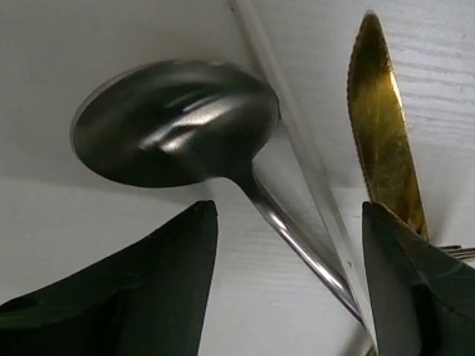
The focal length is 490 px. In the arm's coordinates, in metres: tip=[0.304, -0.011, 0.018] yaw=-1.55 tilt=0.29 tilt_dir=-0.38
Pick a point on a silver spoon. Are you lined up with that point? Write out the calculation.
Silver spoon: pixel (174, 118)
Where the gripper would land: (283, 196)
Error right in the image ≈ -0.026 m
Error up in the image ≈ 0.043 m
Image right, in the arm's axes = (cos(yaw), sin(yaw)) = (cos(-1.55), sin(-1.55)) = (0.021, -1.000)
Image up, in the arm's axes = (-sin(yaw), cos(yaw)) = (1.000, 0.021)
Move = error right × image right + error up × image up = -0.026 × (0.021, -1.000) + 0.043 × (1.000, 0.021) = (0.042, 0.027) m
New position = tip + move = (0.304, -0.011) + (0.042, 0.027) = (0.346, 0.016) m
Length of the move = √(0.042² + 0.027²) = 0.050 m
Lined up (within 0.02 m)? 0.050 ≥ 0.02, so no
